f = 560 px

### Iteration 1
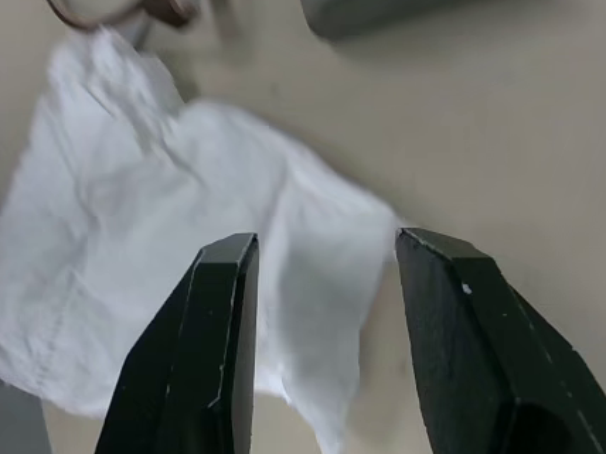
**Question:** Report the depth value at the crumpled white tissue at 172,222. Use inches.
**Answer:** 5.3 inches

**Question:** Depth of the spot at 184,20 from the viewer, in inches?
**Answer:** 5.4 inches

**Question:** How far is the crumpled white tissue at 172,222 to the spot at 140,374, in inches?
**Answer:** 2.9 inches


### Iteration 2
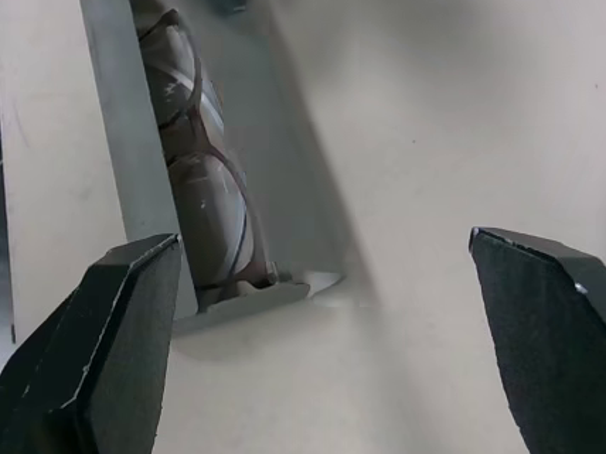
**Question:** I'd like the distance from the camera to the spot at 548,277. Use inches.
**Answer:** 3.2 inches

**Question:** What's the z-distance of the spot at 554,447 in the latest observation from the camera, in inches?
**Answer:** 3.2 inches

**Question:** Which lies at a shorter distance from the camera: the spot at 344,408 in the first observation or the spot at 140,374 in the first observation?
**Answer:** the spot at 140,374 in the first observation

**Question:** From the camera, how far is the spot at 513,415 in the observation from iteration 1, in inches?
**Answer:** 2.5 inches

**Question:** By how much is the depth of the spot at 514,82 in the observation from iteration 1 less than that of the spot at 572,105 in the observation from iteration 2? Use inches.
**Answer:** 4.8 inches

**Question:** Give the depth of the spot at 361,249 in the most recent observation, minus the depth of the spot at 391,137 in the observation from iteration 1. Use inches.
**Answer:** 3.2 inches

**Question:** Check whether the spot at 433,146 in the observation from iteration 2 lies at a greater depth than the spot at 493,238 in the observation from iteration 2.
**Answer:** yes

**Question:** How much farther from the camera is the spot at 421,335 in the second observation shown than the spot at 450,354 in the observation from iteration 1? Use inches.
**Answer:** 5.3 inches

